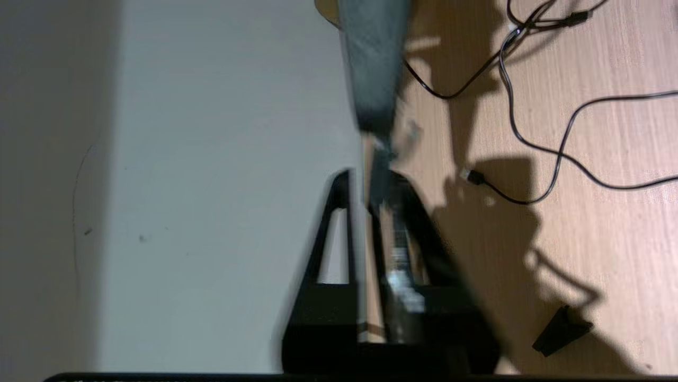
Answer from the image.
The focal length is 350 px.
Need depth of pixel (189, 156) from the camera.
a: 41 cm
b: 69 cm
a: 41 cm
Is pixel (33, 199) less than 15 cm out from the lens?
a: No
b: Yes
a: No
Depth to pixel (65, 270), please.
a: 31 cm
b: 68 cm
a: 31 cm
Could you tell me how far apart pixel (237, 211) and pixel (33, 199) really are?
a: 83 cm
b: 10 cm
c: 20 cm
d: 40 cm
c: 20 cm
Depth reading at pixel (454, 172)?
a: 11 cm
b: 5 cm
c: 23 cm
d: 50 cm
d: 50 cm
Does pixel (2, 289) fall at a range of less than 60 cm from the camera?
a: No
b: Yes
b: Yes
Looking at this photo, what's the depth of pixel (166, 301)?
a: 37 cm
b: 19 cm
a: 37 cm
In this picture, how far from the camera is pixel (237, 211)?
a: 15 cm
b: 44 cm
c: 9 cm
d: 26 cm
b: 44 cm
